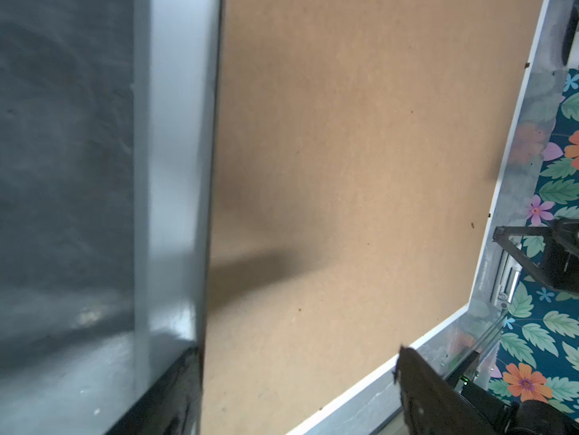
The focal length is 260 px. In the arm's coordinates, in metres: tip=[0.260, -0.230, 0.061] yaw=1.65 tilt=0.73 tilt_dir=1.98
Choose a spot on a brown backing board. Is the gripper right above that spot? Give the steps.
Brown backing board: pixel (371, 69)
Where the gripper would land: (236, 303)
Gap right in the image ≈ 0.061 m
Gap up in the image ≈ 0.101 m
Image right, in the arm's axes = (cos(yaw), sin(yaw)) = (cos(1.65), sin(1.65)) = (-0.079, 0.997)
Image up, in the arm's axes = (-sin(yaw), cos(yaw)) = (-0.997, -0.079)
Move = gap right × image right + gap up × image up = 0.061 × (-0.079, 0.997) + 0.101 × (-0.997, -0.079) = (-0.106, 0.053) m
New position = tip + move = (0.260, -0.230) + (-0.106, 0.053) = (0.154, -0.177) m
Distance to move = √((-0.106)² + 0.053²) = 0.119 m
Lined up (within 0.02 m)? 0.119 ≥ 0.02, so no
